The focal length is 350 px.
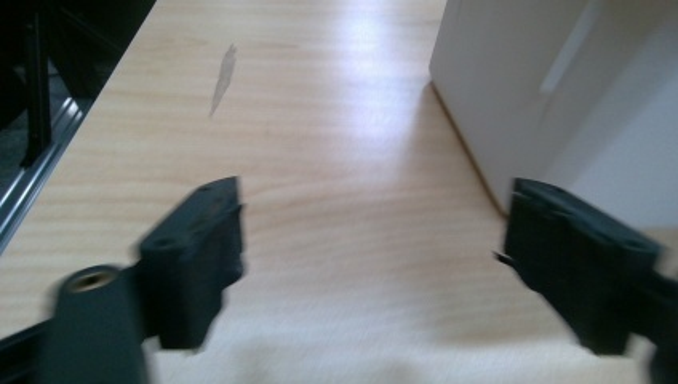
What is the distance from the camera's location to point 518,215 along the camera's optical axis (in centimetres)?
8.9

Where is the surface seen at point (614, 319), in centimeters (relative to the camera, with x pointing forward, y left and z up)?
(6.8, -5.4, -2.5)

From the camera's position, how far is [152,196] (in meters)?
0.17

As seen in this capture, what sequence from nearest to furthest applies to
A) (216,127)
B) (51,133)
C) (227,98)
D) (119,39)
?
1. (216,127)
2. (227,98)
3. (51,133)
4. (119,39)

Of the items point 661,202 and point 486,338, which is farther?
point 661,202

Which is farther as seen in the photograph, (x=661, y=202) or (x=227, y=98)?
(x=227, y=98)

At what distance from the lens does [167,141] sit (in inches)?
7.69

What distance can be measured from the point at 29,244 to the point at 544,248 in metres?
0.19

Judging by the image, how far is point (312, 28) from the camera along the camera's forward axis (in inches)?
12.30

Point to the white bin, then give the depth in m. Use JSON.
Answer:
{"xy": [562, 88], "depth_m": 0.141}

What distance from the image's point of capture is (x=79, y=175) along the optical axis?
17.3 centimetres

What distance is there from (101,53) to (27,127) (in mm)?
298

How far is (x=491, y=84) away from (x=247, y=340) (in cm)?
17.6

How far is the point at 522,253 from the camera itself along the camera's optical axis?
0.09 metres

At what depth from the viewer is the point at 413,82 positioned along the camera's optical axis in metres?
0.27

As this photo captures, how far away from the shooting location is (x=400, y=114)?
241mm

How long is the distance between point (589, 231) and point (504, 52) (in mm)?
136

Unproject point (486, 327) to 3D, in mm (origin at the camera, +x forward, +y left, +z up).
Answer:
(146, -62, -57)
